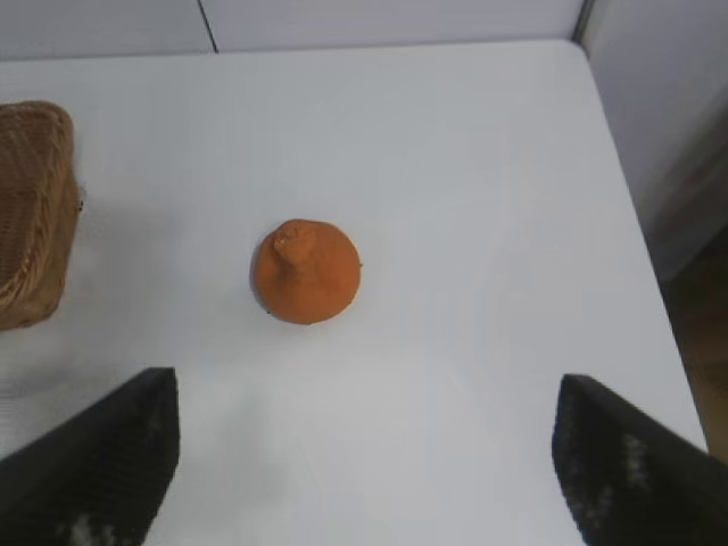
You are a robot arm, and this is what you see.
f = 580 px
more distant of point 526,451 / point 274,114	Point 274,114.
straight-line distance point 419,339 to the orange at 306,274	9.3 centimeters.
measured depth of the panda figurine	Not visible.
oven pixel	Not in this picture.
point 387,71 depth estimate	51.4 centimeters.
